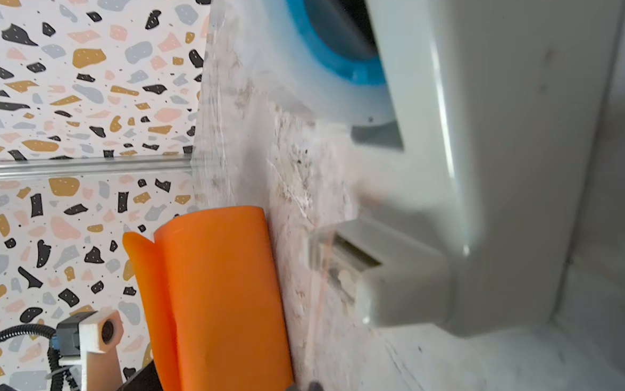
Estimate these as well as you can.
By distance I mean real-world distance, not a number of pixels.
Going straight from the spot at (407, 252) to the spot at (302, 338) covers 17.7 cm.
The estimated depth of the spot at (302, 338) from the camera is 23.7 cm.
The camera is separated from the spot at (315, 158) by 20.0 cm.
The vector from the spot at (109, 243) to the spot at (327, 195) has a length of 85.6 cm.
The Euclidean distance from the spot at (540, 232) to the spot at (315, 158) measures 13.7 cm.
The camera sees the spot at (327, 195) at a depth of 18.9 cm.
